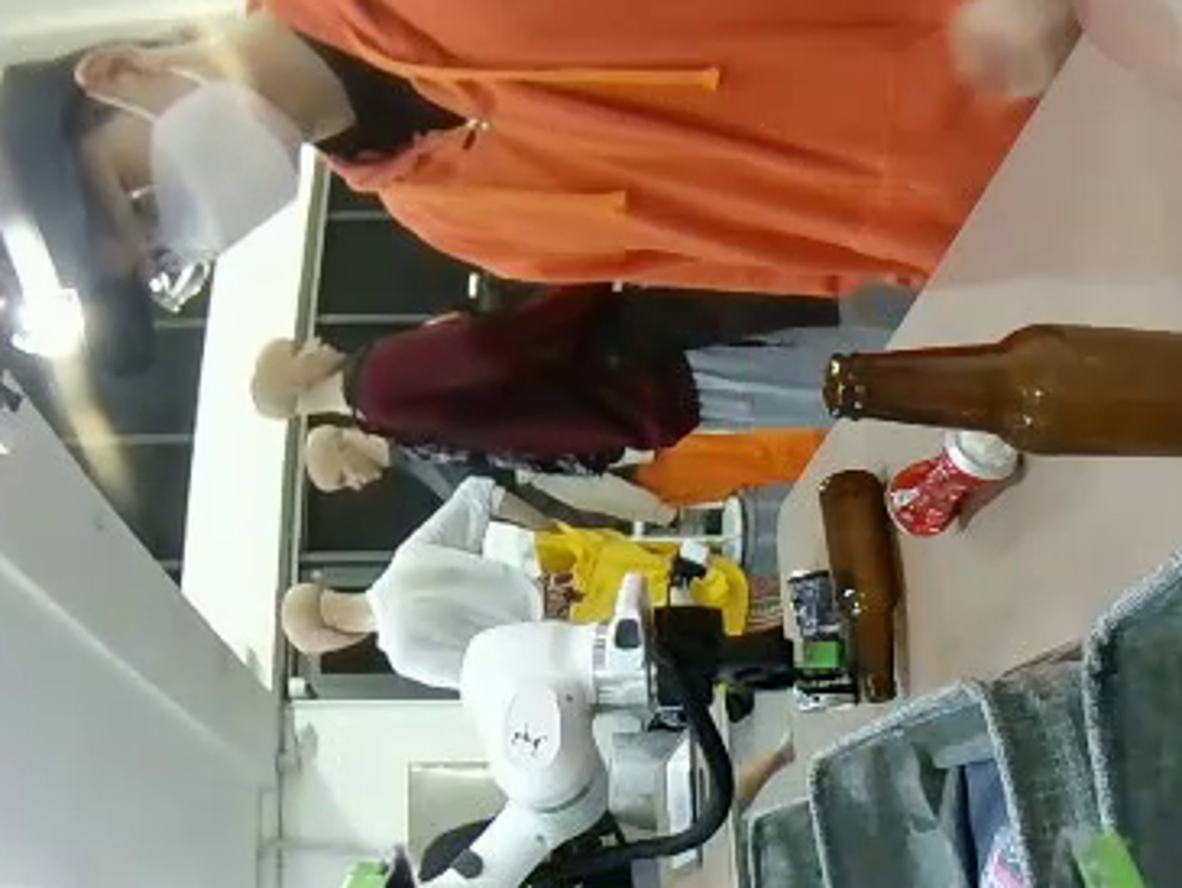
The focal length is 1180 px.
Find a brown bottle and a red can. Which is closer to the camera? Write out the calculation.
Brown bottle: at (1050, 390), depth ≈ 44.2 cm
Red can: at (921, 481), depth ≈ 77.4 cm
Compare the depths: 44.2 < 77.4
Closer to the camera: brown bottle
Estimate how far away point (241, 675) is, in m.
4.982
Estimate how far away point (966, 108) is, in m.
0.738
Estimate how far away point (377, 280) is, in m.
5.444
